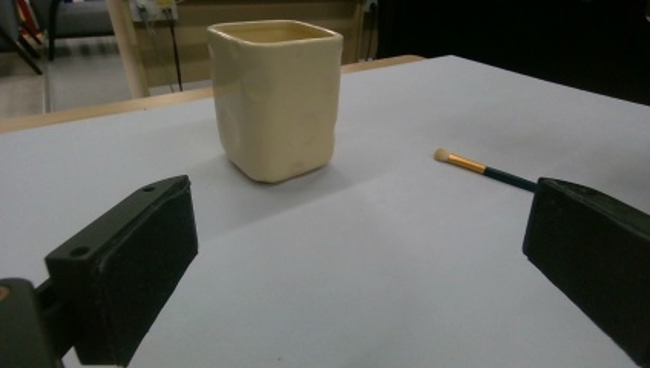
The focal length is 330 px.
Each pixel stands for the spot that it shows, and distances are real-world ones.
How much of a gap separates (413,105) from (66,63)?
140.00 inches

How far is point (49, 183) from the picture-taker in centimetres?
26.5

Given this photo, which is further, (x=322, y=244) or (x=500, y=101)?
(x=500, y=101)

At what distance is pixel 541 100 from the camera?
0.48m

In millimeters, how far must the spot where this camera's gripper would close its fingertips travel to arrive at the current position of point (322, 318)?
96

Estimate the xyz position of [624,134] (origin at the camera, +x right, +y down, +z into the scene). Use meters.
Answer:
(0.357, -0.060, 0.393)

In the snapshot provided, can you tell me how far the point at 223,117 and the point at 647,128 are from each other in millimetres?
500

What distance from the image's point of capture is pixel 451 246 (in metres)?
0.23

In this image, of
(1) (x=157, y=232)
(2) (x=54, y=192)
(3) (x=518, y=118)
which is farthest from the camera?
(3) (x=518, y=118)

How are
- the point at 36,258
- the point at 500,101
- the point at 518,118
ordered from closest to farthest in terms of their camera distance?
the point at 36,258 → the point at 518,118 → the point at 500,101

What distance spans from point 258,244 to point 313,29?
0.18 meters

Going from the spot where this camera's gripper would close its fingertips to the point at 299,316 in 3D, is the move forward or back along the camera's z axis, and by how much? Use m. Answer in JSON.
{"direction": "forward", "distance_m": 0.066}

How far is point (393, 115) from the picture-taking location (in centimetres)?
41.2

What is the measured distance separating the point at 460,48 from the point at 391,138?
1100 mm

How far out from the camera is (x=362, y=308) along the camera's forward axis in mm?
183

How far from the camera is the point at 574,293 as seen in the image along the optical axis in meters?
0.08

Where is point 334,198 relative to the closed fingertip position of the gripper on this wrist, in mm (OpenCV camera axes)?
(-2, 9, 153)

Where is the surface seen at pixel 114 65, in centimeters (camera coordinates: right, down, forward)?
(-184.3, -104.1, 288.6)

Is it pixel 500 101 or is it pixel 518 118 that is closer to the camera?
pixel 518 118

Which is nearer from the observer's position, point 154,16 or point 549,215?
point 549,215

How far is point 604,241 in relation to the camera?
72 mm

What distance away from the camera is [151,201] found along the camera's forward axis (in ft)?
0.25

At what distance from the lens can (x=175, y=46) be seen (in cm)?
144.3

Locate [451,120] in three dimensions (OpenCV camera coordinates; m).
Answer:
(0.155, -0.078, 0.407)

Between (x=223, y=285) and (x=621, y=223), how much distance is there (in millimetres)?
179

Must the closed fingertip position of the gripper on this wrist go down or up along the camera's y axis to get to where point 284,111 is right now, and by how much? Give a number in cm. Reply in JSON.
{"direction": "up", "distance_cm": 5.4}

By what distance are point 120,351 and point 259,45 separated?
0.19 m
